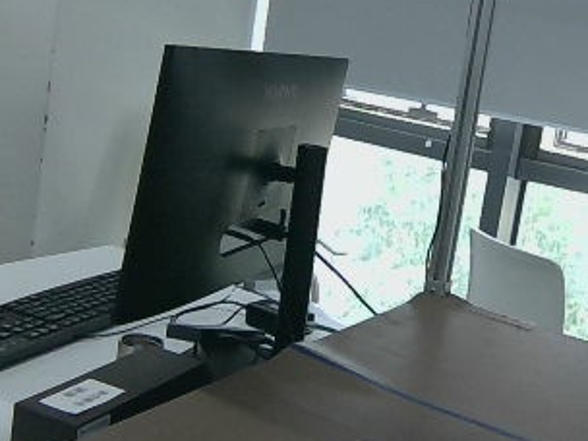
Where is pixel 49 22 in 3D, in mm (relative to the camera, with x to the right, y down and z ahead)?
(-592, -486, 2266)

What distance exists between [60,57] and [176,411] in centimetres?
156.9

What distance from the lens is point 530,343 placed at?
124.2cm

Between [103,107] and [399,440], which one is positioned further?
[103,107]

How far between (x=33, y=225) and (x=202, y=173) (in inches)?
54.82

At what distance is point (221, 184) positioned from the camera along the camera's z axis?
1133mm

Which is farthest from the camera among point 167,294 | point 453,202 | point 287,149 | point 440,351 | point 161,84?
point 453,202

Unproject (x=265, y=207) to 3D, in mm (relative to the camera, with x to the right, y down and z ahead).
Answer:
(-38, -18, 1261)

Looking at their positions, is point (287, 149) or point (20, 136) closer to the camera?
point (287, 149)

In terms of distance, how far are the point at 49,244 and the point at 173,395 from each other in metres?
1.425

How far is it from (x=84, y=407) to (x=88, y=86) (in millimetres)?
1555

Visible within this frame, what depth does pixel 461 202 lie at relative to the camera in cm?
138.5

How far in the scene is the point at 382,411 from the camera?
0.966 meters

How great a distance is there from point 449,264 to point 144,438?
682mm

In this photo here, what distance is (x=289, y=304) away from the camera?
4.026 ft

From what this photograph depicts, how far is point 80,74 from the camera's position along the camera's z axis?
2.358 metres

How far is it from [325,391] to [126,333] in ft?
1.429

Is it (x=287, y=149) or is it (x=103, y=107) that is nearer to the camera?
(x=287, y=149)

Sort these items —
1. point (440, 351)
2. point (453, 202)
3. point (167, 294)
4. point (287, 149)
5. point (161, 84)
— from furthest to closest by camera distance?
point (453, 202) > point (287, 149) > point (440, 351) > point (167, 294) > point (161, 84)

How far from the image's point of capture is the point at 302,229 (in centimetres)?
121.4

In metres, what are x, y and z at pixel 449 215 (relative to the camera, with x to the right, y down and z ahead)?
(0.242, -0.007, 1.385)

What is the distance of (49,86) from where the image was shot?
2.288 metres

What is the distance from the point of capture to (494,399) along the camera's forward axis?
1030mm
